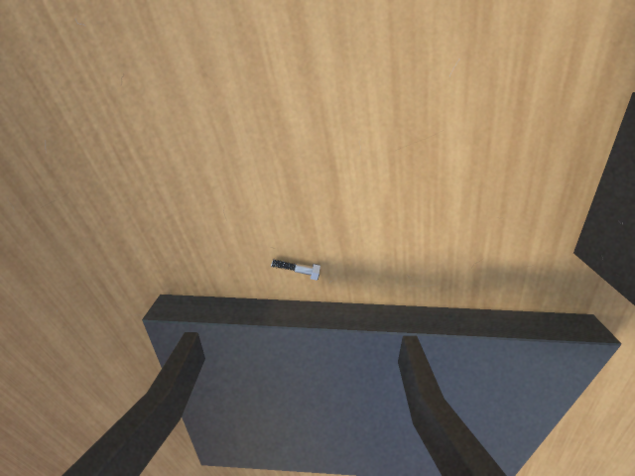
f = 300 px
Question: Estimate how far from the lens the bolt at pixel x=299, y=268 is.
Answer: Looks like 15.6 centimetres.

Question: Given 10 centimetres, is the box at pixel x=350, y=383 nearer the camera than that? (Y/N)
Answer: N

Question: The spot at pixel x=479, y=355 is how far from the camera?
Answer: 16.1 centimetres from the camera.

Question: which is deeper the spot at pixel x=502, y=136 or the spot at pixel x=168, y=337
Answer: Probably the spot at pixel x=168, y=337.

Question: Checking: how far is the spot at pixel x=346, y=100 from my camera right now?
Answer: Close to 11.9 centimetres.

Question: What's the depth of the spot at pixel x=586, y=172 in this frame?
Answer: Around 12.9 centimetres.

